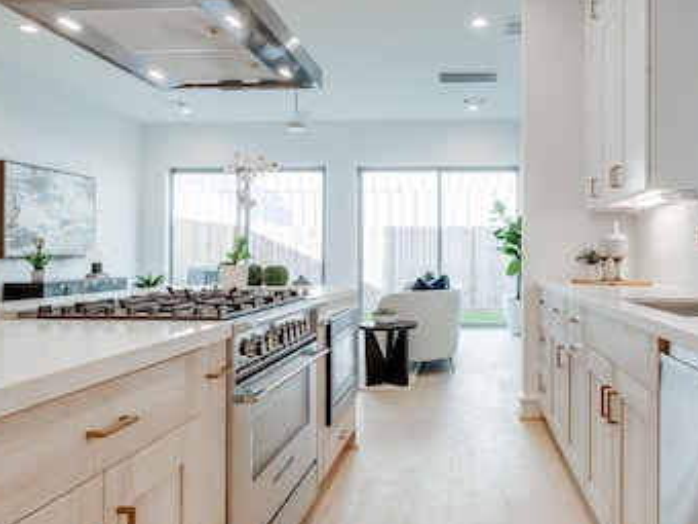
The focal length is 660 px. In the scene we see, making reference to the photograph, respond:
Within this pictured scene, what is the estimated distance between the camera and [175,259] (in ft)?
32.2

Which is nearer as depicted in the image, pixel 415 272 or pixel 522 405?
pixel 522 405

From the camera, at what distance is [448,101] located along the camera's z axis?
309 inches

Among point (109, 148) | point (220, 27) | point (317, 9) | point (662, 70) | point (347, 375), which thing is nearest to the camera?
point (220, 27)

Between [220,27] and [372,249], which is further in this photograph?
[372,249]

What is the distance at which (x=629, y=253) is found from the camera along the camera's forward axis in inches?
154

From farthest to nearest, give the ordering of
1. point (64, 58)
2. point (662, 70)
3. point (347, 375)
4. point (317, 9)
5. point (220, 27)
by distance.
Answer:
point (64, 58)
point (317, 9)
point (347, 375)
point (662, 70)
point (220, 27)

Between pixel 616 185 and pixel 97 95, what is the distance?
6.81 metres

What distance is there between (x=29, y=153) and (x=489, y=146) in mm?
5346

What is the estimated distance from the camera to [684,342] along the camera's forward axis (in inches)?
51.1

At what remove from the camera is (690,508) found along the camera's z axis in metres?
1.22

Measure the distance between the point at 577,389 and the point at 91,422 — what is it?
2014mm

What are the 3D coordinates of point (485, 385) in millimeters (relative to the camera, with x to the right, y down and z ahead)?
(1113, 998, 5189)

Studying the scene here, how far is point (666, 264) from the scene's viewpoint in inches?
129

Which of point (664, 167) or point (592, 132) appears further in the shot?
point (592, 132)

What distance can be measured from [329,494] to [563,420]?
3.68 feet

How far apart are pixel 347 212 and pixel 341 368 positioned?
20.0 ft

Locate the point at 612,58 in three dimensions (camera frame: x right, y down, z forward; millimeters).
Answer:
(1367, -1056, 3235)

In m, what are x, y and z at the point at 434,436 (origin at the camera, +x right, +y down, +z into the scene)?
(0.50, 1.00, 3.73)

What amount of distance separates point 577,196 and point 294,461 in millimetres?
2679

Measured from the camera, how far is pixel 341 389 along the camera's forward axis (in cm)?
318

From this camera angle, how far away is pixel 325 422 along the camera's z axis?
2.87 m

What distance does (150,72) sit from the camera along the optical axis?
2.55 meters
